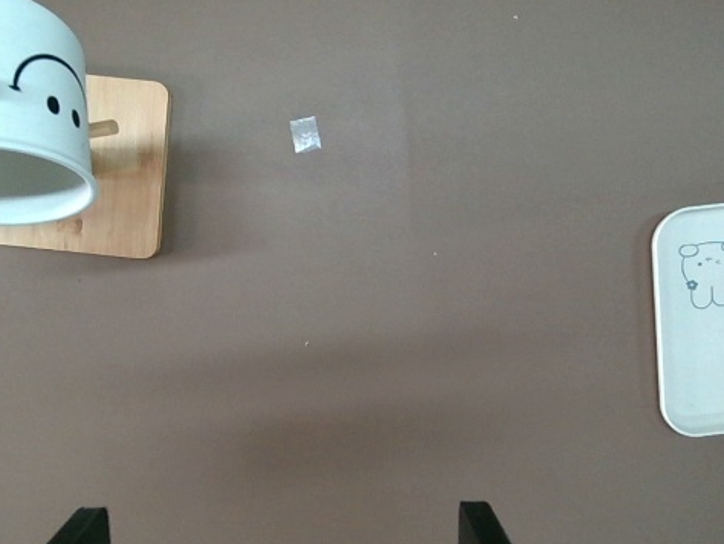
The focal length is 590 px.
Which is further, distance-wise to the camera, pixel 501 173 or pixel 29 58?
pixel 501 173

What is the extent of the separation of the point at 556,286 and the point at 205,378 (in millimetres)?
343

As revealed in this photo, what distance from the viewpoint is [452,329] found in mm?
564

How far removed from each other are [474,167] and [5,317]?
0.462 m

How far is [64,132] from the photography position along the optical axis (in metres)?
0.273

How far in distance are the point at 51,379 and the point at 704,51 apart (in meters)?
0.679

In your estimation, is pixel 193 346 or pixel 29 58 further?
pixel 193 346

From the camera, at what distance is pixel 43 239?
526mm

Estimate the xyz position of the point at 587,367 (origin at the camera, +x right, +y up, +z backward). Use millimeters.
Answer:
(215, -92, -574)

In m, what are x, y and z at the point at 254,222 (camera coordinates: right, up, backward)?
(-0.100, 0.046, -0.546)

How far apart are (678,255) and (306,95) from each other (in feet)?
1.238

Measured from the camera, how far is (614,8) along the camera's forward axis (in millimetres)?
553

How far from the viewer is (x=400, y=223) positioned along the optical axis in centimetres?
55.4

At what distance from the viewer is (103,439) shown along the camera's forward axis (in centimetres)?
54.9

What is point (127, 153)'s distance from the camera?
526 millimetres

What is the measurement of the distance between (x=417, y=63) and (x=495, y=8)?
8.5 cm

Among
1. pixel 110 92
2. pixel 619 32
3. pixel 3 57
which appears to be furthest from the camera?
pixel 619 32

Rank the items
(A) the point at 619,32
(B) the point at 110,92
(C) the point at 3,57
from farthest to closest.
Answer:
(A) the point at 619,32 → (B) the point at 110,92 → (C) the point at 3,57

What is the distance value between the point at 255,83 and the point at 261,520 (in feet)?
1.361

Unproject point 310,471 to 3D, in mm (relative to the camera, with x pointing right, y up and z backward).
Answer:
(-50, -193, -564)

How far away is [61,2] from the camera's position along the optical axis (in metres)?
0.522

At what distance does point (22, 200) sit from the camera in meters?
0.323

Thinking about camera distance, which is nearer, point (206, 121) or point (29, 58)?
point (29, 58)
